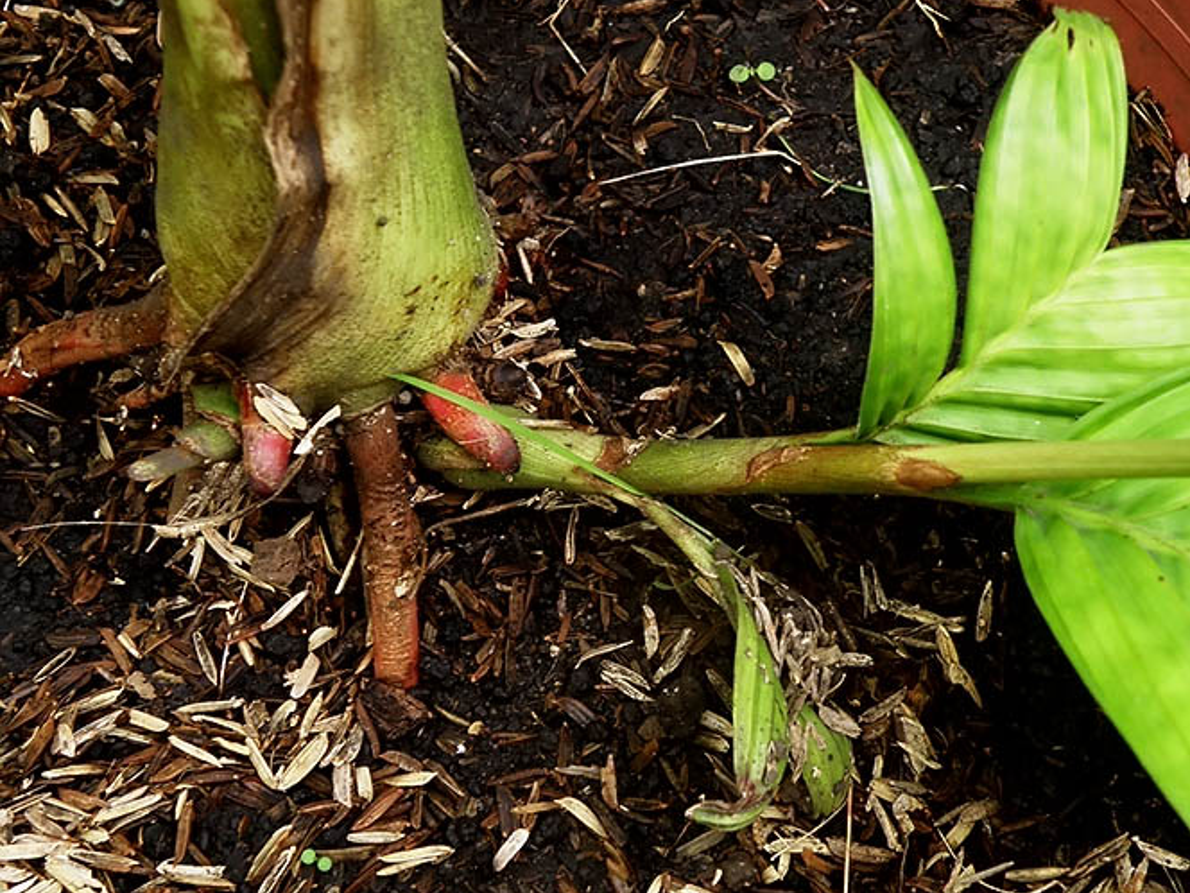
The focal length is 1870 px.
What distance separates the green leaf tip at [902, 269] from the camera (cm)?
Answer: 25.1 cm.
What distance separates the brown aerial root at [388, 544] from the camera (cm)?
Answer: 29.2 cm.
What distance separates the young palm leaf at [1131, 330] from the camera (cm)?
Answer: 26.4 cm.
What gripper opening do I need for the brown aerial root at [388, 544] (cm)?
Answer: About 0.9 cm, judging by the image.
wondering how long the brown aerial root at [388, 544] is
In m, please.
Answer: It comes to about 0.044 m.
